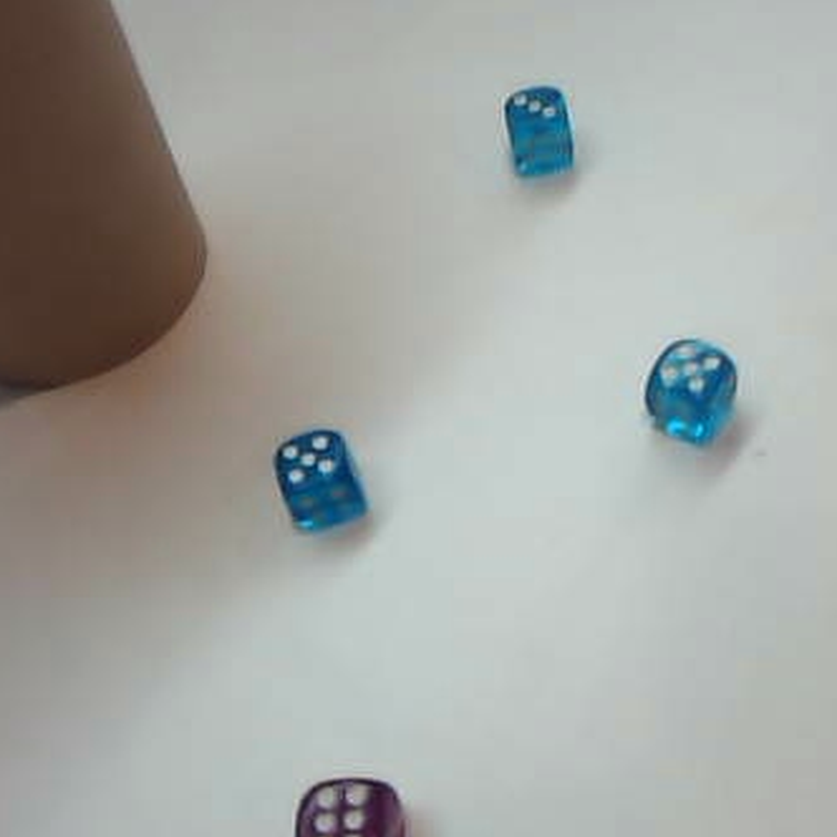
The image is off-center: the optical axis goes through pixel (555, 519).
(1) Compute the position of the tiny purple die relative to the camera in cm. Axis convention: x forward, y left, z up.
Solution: (15.0, 2.7, -3.9)
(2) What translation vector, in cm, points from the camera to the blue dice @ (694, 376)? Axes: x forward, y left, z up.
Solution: (17.9, -2.2, 2.2)
